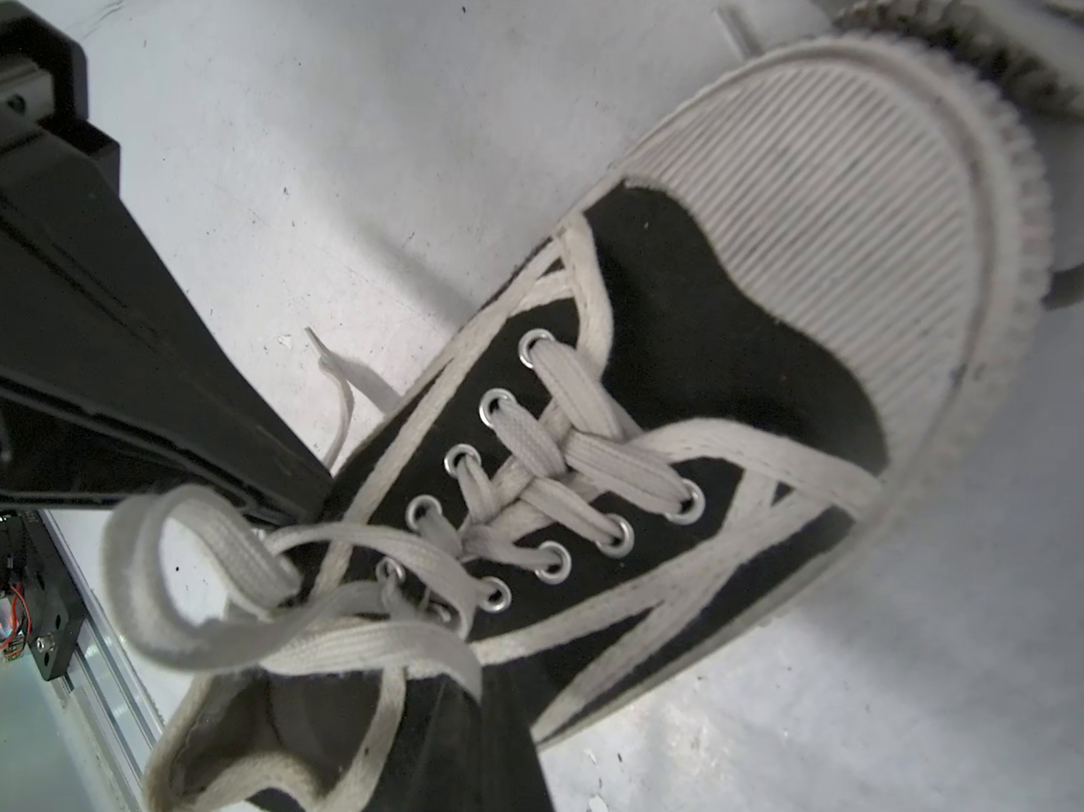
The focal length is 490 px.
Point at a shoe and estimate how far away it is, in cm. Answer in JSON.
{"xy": [746, 354], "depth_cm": 9.7}
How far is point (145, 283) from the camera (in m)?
0.087
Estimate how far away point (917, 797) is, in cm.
11.3
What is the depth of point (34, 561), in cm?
34.3
